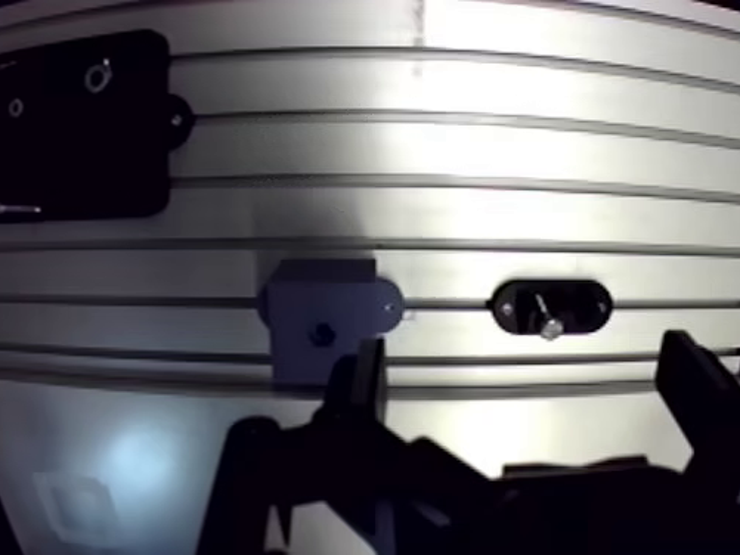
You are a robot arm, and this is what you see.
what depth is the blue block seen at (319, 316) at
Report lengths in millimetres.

385 mm

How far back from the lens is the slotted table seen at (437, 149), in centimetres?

42.9 cm

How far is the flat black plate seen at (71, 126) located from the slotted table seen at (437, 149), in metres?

0.307 m

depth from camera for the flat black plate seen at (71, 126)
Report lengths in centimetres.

39.1 cm

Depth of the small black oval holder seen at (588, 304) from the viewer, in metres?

0.442 m

